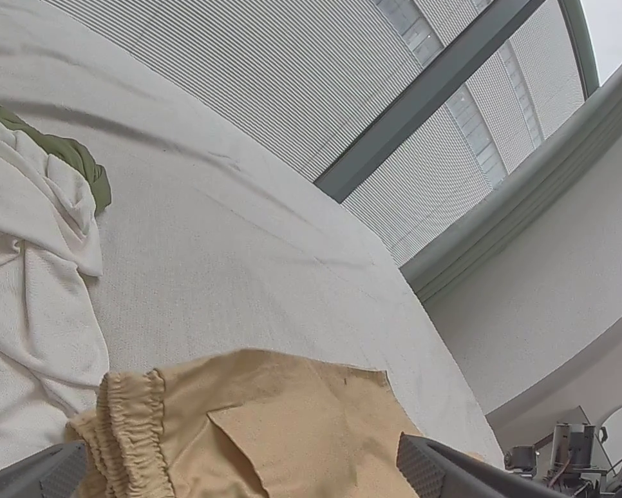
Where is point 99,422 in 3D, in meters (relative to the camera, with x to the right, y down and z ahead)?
(-0.098, 0.084, 0.125)

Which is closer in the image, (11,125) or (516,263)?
(11,125)

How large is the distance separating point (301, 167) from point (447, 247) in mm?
905

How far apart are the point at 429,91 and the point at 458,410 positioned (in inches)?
47.21

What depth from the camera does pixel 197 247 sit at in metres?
0.390

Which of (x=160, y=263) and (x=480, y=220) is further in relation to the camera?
(x=480, y=220)

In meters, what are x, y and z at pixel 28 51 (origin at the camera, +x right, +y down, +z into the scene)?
(-0.436, -0.342, 0.376)

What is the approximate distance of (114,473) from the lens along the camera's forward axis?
0.115 metres

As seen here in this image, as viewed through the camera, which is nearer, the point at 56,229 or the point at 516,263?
the point at 56,229

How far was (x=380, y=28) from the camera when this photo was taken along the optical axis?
120.8 cm

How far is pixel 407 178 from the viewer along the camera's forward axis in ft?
5.191

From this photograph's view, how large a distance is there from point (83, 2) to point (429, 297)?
2.154 metres

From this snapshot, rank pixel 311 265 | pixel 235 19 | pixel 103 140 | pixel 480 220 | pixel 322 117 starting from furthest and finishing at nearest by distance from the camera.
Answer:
pixel 480 220 > pixel 322 117 > pixel 235 19 > pixel 311 265 > pixel 103 140

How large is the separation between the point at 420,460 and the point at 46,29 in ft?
2.892

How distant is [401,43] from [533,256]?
139.7 cm

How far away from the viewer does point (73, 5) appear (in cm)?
73.4

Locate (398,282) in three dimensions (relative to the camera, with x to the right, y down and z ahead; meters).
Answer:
(0.328, 0.121, 1.258)

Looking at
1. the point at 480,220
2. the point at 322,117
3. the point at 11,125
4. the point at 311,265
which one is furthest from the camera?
the point at 480,220

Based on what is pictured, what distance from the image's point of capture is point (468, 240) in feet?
5.943

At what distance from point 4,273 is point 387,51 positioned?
1488mm

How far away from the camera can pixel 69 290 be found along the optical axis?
6.96 inches

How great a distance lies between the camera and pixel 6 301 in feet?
0.435

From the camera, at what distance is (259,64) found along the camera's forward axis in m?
1.121
